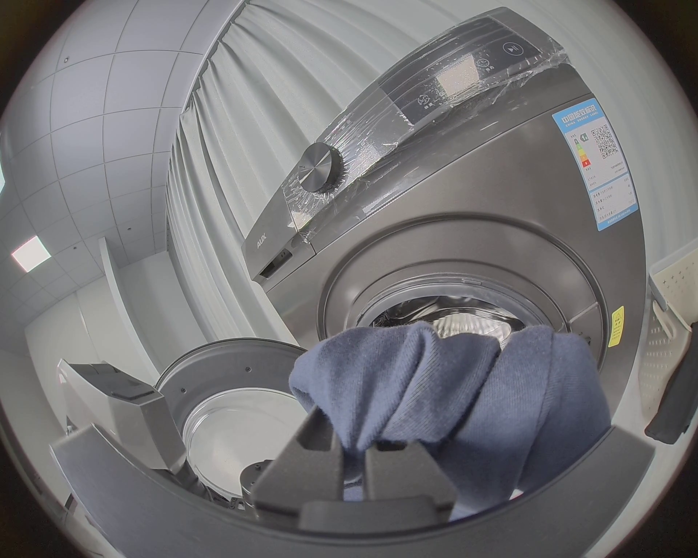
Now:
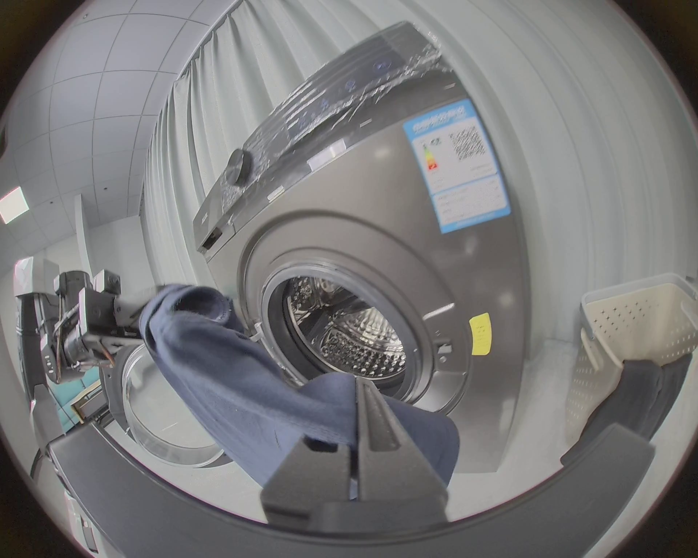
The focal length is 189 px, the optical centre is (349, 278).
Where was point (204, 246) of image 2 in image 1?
[262, 274]
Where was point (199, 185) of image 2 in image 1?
[228, 214]
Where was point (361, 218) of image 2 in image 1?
[518, 220]
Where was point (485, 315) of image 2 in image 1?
[622, 308]
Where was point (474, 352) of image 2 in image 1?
[610, 344]
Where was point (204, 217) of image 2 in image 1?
[261, 240]
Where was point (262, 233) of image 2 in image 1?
[360, 250]
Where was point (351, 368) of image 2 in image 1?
hidden
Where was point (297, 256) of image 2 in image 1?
[417, 273]
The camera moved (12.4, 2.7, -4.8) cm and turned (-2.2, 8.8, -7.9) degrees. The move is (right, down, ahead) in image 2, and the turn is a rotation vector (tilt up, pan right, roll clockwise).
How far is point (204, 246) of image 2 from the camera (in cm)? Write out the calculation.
Same point in image 1: (262, 274)
Lens distortion: too large to triangulate
Estimated depth ≈ 38.6 cm
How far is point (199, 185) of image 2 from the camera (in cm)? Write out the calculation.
Same point in image 1: (228, 214)
Lens distortion: too large to triangulate
Estimated depth ≈ 96.2 cm
